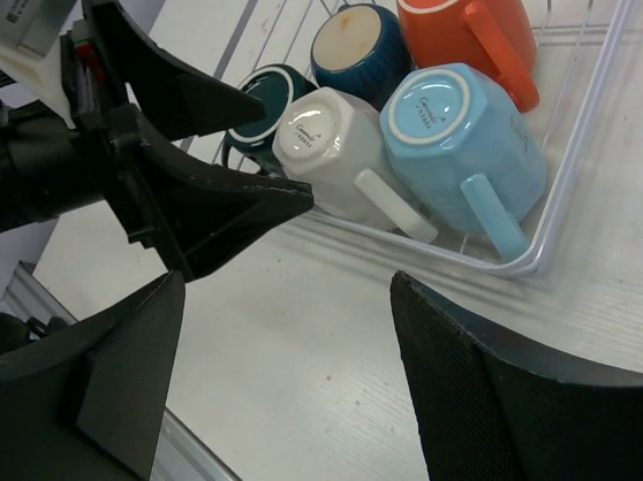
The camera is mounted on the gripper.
In a depth map where nearer surfaces are rendered brighter, which of the light blue cup at [460, 144] or the dark green cup at [275, 84] would appear darker?
Answer:
the dark green cup
Which way would you flick the light blue cup at [460, 144], right or left from the camera's view, to shrink its gap to the dark green cup at [275, 84]?
Answer:
left
To tow the light blue cup at [460, 144] farther from the dark green cup at [275, 84], which way should the robot drag it, right or left?
Answer:
right
Would the light blue cup at [460, 144] need a longer hook than the dark green cup at [275, 84] to pull it in to the camera?
Answer:
no
